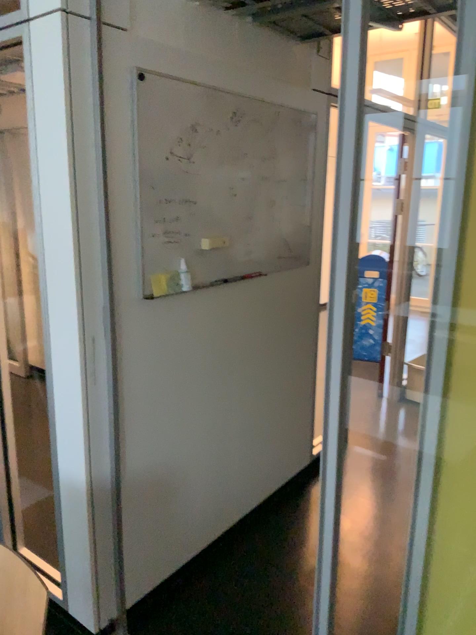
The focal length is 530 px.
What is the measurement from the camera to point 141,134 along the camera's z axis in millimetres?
1750

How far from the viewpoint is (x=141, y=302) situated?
1.88 m

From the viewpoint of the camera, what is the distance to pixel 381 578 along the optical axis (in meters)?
2.33

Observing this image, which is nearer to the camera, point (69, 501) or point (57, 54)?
point (57, 54)

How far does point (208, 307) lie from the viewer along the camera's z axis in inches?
86.8

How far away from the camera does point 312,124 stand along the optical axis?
2.64 metres

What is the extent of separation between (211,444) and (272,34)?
1824 mm

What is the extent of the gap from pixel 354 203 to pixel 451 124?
0.73 ft

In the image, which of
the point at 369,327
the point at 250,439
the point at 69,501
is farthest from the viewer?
the point at 369,327

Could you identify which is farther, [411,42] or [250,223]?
[411,42]

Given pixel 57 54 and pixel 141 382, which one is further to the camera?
pixel 141 382

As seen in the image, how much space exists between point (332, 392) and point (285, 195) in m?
1.58

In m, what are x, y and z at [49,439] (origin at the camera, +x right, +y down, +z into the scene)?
(-0.67, 0.46, 1.90)

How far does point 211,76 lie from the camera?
6.59ft

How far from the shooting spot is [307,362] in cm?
299

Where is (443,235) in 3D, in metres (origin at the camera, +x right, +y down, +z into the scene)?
(0.40, -0.14, 1.01)

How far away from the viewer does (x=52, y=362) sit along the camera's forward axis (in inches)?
71.5

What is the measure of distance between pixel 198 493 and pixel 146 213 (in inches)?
49.6

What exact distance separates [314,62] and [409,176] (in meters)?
1.71

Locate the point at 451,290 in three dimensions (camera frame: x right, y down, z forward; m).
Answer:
(0.41, -0.04, 1.02)

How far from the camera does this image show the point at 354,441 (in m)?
3.58

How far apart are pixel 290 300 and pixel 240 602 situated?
1.40 m

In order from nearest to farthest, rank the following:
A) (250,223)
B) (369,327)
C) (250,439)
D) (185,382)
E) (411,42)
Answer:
(185,382)
(250,223)
(250,439)
(411,42)
(369,327)
